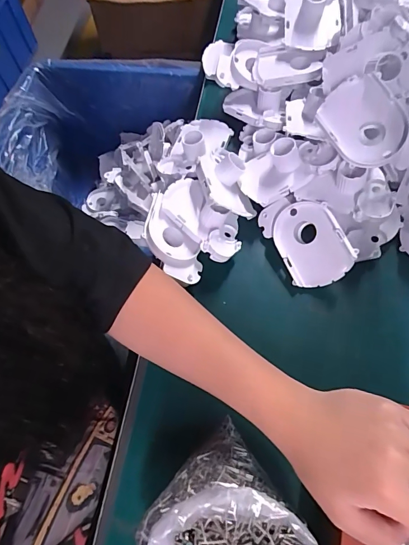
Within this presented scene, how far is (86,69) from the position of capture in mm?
732

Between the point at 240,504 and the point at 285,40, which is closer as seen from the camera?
the point at 240,504

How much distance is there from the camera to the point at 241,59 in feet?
1.503

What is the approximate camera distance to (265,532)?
27.3 centimetres

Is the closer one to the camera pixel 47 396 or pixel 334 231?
pixel 47 396

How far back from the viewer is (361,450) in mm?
243

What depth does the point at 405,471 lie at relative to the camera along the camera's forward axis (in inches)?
9.24

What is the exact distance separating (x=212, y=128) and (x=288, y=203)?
6.03 inches

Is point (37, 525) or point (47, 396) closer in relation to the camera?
point (47, 396)

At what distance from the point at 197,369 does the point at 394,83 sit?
0.335m

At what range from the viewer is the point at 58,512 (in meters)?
0.340

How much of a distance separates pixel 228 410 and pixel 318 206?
21.9 cm

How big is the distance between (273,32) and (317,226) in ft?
1.057

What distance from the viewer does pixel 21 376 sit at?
227 millimetres

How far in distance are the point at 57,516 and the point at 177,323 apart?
20.5 centimetres

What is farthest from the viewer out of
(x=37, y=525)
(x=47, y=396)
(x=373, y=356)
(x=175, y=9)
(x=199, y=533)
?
(x=175, y=9)

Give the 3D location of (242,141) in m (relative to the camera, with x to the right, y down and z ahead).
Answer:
(0.047, -0.164, 0.463)

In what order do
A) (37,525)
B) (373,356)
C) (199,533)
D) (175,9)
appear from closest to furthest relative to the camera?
(199,533), (37,525), (373,356), (175,9)

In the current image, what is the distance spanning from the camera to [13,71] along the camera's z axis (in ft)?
4.315

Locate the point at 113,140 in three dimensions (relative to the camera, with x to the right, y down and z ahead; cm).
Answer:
(-21.3, -30.9, 85.4)

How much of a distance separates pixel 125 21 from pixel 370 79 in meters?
1.057

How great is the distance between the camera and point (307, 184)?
1.292 ft

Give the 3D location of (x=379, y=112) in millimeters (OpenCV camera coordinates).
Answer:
(166, -152, 356)
